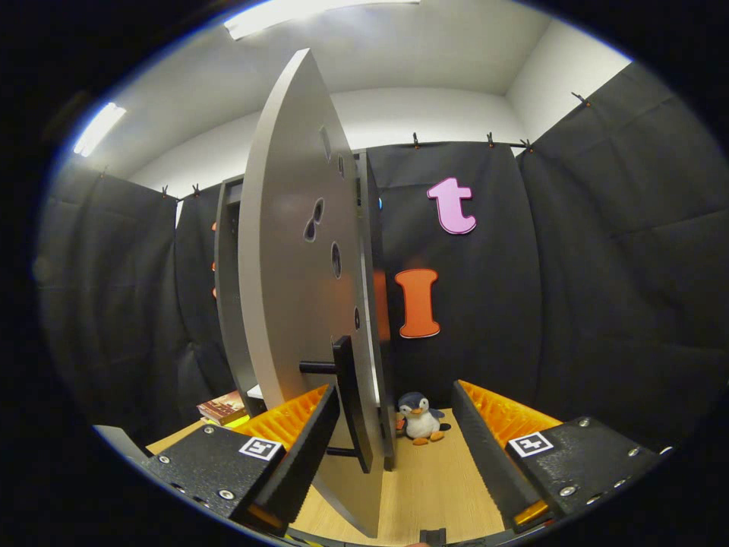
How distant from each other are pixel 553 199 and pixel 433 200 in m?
0.487

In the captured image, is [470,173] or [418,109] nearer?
[470,173]

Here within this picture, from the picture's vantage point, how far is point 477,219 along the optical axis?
2.868 feet

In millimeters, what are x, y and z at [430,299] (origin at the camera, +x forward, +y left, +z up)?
(892, -244, -111)

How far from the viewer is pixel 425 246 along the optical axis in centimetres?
90.6

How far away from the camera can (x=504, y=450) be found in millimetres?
59

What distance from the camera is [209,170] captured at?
145.6 centimetres

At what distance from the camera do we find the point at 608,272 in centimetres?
48.5

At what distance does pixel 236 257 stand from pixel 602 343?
1.119m

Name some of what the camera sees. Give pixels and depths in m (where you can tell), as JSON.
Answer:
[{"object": "small penguin plush", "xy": [421, 419], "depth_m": 0.608}, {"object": "grey shoe cabinet door", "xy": [291, 251]}, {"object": "wooden floor", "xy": [429, 486]}]

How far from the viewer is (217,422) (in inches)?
22.26

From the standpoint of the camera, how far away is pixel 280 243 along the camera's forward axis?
15.0 cm

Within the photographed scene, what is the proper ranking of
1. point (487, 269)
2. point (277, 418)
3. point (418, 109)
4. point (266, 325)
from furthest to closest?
point (418, 109), point (487, 269), point (266, 325), point (277, 418)

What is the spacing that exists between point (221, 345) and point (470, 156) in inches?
60.15

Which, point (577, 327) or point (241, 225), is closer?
point (241, 225)

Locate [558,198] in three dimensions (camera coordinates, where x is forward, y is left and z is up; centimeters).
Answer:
(67.7, -70.4, 33.5)

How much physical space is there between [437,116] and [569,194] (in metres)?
1.139

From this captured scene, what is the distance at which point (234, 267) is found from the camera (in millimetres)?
564
